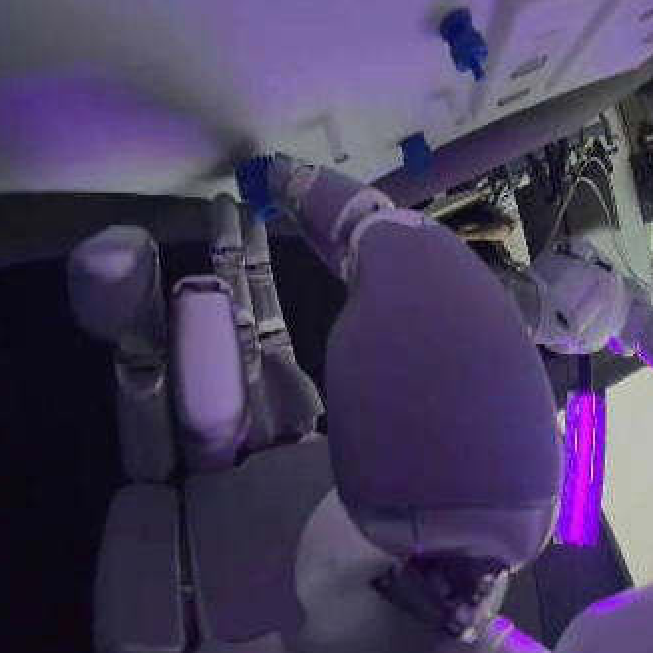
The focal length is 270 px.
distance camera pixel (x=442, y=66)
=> About 9.7 cm
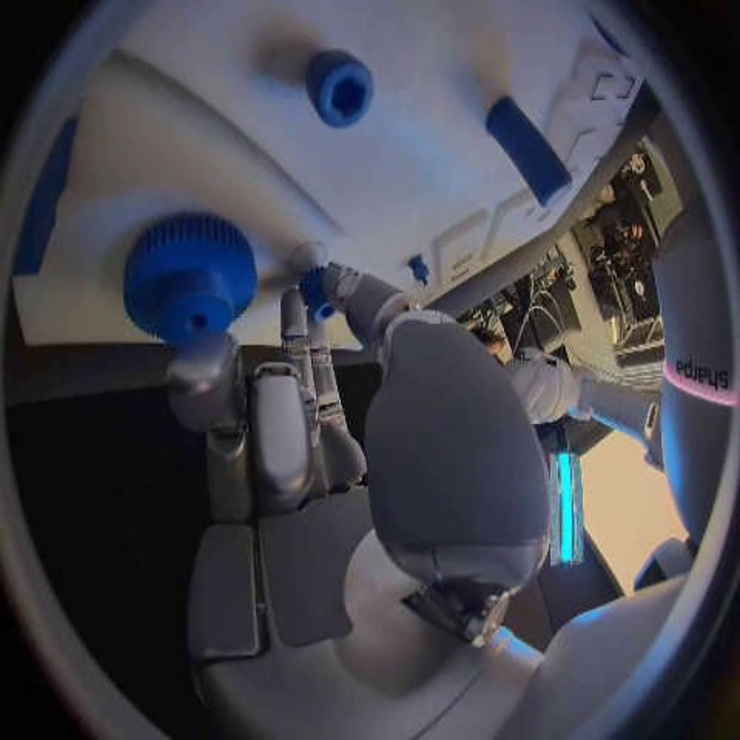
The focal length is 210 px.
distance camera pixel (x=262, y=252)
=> About 9.1 cm
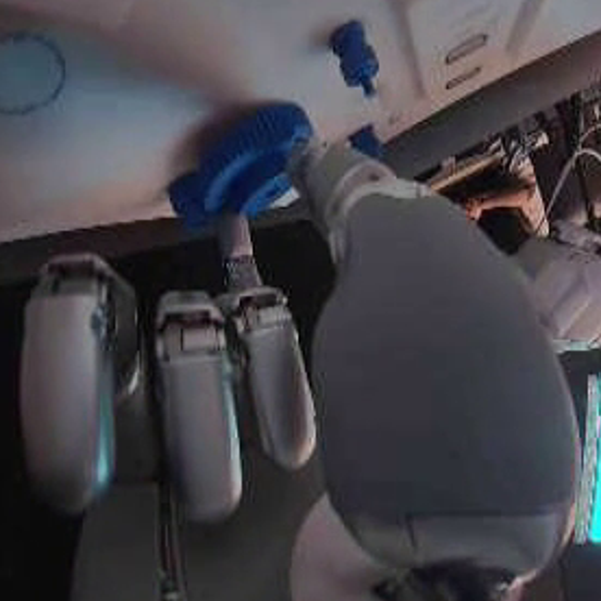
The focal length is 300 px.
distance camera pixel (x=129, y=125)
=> About 8.6 cm
